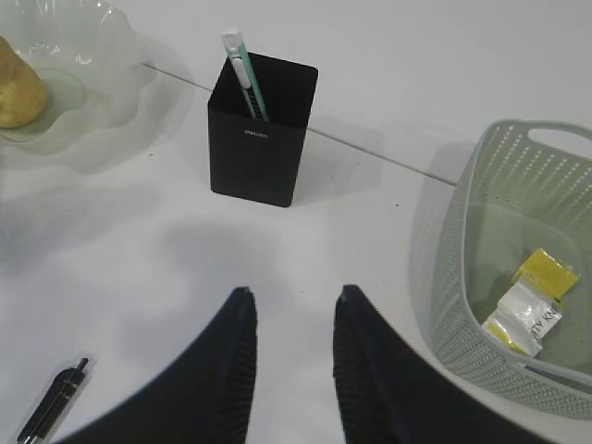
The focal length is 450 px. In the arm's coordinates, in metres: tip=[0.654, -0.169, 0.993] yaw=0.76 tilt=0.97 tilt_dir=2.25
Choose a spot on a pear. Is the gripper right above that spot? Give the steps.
Pear: pixel (17, 88)
Spot straight below the gripper: (250, 406)
Gap right in the image ≈ -0.210 m
Gap up in the image ≈ 0.252 m
Image right, in the arm's axes = (cos(yaw), sin(yaw)) = (cos(0.76), sin(0.76)) = (0.725, 0.689)
Image up, in the arm's axes = (-sin(yaw), cos(yaw)) = (-0.689, 0.725)
Move = gap right * image right + gap up * image up = -0.210 * (0.725, 0.689) + 0.252 * (-0.689, 0.725) = (-0.326, 0.038) m
Target = tip + move = (0.654, -0.169) + (-0.326, 0.038) = (0.328, -0.131) m
Distance to move = sqrt((-0.326)^2 + 0.038^2) = 0.328 m
Lined up (within 0.02 m)? 0.328 >= 0.02, so no
